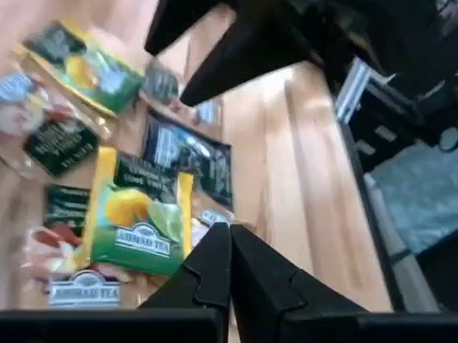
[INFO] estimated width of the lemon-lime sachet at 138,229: 6 cm
